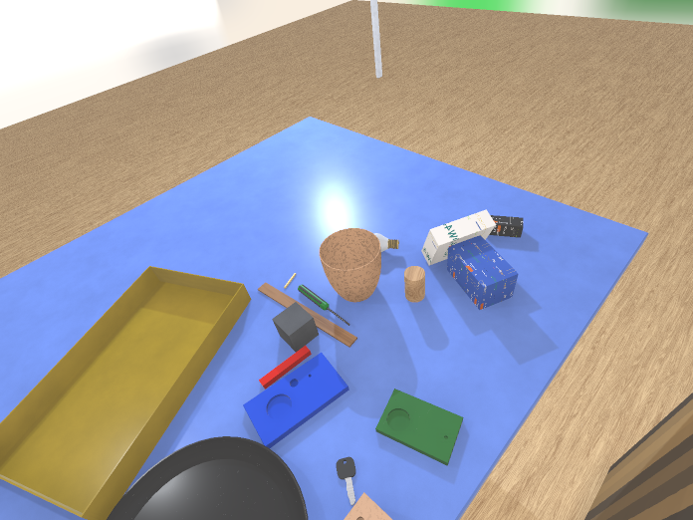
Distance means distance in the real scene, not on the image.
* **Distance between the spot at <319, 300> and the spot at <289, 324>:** 7.5 centimetres
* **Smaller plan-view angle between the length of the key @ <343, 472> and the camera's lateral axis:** 79°
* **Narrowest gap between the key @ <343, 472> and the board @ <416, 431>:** 4.0 centimetres
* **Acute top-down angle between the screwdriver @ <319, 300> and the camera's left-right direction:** 46°
